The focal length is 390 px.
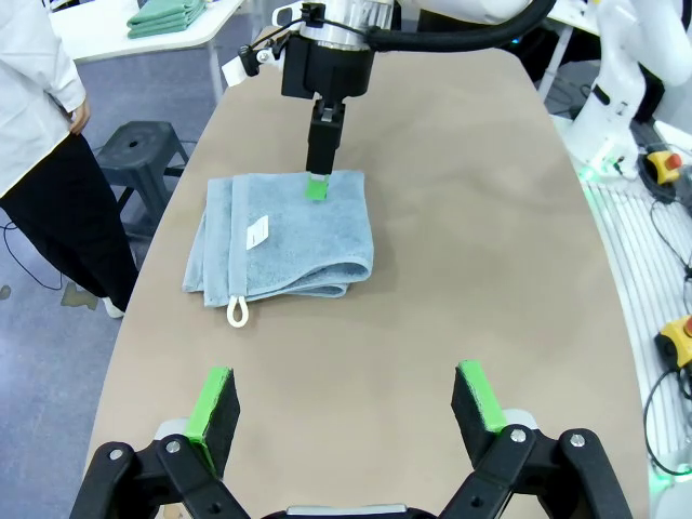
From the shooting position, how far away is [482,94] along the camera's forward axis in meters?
0.655

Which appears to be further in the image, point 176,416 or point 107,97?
point 107,97

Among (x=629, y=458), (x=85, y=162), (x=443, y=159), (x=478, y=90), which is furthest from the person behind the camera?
(x=85, y=162)

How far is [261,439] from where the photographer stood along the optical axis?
1.069ft

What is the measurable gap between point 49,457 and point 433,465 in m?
1.420

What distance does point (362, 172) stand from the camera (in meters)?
0.514

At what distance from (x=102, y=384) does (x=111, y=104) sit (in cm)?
182.9

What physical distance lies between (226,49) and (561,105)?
2226 millimetres

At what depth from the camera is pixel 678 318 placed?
1.892 ft

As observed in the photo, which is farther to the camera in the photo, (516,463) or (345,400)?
(345,400)

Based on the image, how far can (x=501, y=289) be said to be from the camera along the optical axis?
0.427 m

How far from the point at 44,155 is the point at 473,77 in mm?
904

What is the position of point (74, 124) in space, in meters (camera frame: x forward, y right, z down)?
(0.673, -0.592, -0.308)

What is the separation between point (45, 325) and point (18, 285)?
318 millimetres

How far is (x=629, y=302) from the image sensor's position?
1.940 feet

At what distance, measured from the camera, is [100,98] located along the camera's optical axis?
2.108 metres

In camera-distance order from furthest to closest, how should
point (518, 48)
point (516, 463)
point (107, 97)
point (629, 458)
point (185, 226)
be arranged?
1. point (107, 97)
2. point (518, 48)
3. point (185, 226)
4. point (629, 458)
5. point (516, 463)

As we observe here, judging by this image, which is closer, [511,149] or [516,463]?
[516,463]

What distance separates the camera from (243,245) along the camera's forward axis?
0.436 m

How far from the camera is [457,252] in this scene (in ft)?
1.484

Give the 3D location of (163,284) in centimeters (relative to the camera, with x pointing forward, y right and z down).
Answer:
(40.7, -20.2, 2.1)

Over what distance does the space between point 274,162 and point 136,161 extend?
0.920 meters

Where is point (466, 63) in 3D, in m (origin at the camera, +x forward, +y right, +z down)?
(0.724, 0.256, -0.427)
